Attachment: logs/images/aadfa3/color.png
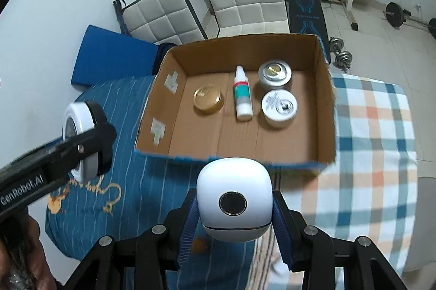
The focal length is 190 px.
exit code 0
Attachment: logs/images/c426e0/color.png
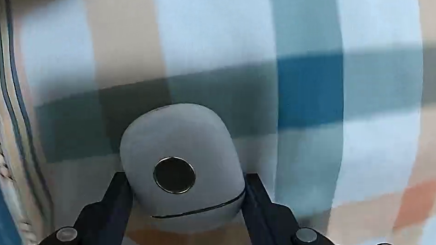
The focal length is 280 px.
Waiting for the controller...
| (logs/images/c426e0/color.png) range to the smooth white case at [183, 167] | 10.5 cm |
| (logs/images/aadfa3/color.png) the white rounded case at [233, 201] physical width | 4.5 cm |
